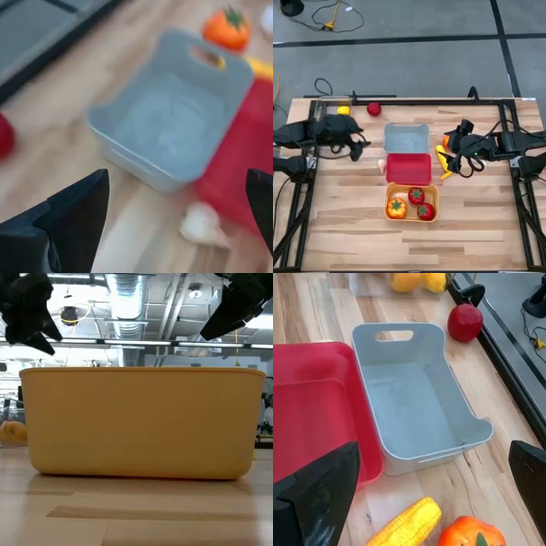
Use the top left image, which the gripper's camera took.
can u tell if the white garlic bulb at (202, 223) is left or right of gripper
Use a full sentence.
Relative to the end effector, the white garlic bulb at (202, 223) falls on the right.

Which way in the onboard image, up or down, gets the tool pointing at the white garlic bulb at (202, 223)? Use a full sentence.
Going by the hand-eye camera, the hand must shift toward the white garlic bulb at (202, 223) down.

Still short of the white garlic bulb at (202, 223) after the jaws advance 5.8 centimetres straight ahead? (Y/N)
Y.

